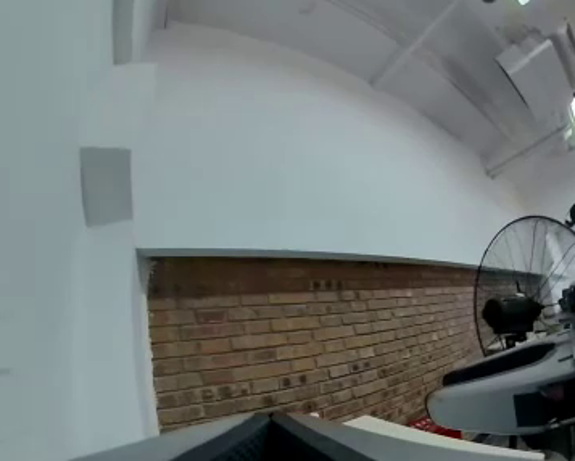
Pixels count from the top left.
Given 2 ft, is point column 229, row 145 nearer the camera than that?
no
How much greater is the camera distance to point column 411, row 182 than to point column 316, row 176? In feet, please.
1.5 ft
Does point column 79, row 268 or point column 49, row 284 sit farther from the camera?
point column 79, row 268
Roughly how far is point column 49, row 284 from point column 79, row 268 in the actual scene? In feet, please.
0.6 ft
